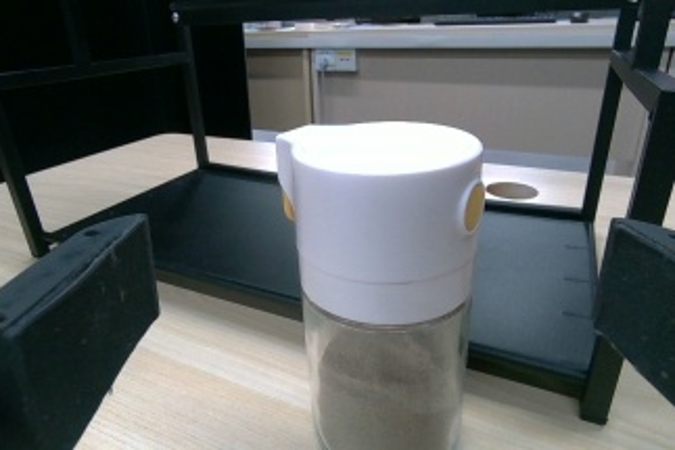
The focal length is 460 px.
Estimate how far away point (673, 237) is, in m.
0.076
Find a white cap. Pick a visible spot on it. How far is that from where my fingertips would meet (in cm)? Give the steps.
Where the fingertips would meet: pixel (365, 225), depth ≈ 11.2 cm
White cap: pixel (381, 178), depth ≈ 12.1 cm
Forward = object depth - fingertip depth = 12.1 - 11.2 = 0.9 cm
Right of the fingertips ≈ 0.5 cm
Down from the fingertips ≈ -1.2 cm
Distance = sqrt(forward^2 + right^2 + down^2) = sqrt(0.9^2 + 0.5^2 + (-1.2)^2) = 1.6 cm
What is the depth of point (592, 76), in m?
1.493
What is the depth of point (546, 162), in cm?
163.2
